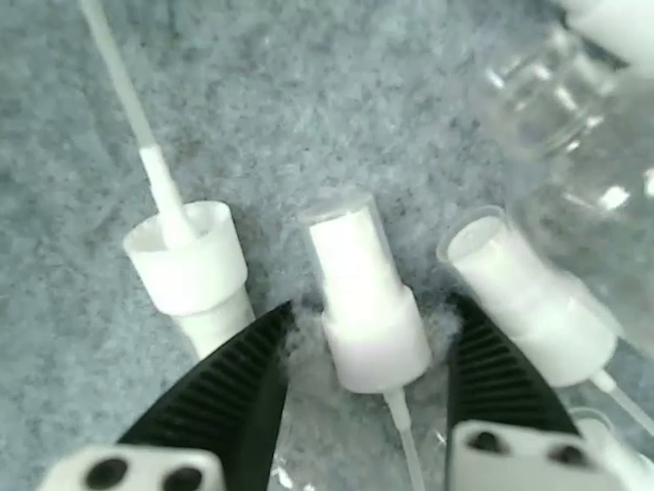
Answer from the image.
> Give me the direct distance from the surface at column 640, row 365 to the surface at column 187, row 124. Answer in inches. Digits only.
5.1
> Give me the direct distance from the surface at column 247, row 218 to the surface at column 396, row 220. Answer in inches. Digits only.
1.4
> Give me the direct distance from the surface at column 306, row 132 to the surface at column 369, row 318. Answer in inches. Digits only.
1.7
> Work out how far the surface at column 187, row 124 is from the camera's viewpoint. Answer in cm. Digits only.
10.1
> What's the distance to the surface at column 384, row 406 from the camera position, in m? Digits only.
0.134
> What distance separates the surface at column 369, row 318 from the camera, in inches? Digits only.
3.9
